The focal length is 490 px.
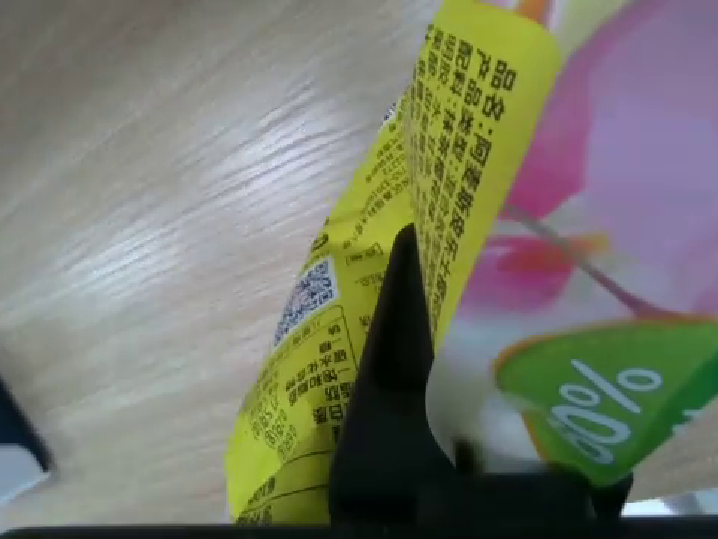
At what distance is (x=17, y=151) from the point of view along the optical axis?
0.30 metres

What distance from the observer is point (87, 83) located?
0.27 metres

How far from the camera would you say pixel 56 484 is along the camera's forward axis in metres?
0.36

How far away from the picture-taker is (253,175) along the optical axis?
24.2 cm

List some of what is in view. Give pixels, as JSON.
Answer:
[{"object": "packet", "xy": [626, 195]}]

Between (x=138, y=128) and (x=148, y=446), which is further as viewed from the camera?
(x=148, y=446)

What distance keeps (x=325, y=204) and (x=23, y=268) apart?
0.702 ft

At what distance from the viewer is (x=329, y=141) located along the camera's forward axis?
22.3 cm

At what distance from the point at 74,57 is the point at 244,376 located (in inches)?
7.46

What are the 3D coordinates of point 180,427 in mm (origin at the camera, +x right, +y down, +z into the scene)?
(-106, 94, 302)

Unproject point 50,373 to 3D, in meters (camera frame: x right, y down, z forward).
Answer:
(-0.200, 0.068, 0.335)

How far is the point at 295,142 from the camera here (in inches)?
9.03

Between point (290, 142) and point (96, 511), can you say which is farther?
point (96, 511)

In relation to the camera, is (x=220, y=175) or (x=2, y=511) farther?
(x=2, y=511)

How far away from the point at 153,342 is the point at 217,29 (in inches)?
6.82

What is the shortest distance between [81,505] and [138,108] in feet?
0.91

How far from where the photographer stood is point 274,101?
228 mm

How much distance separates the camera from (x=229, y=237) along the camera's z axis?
10.05 inches
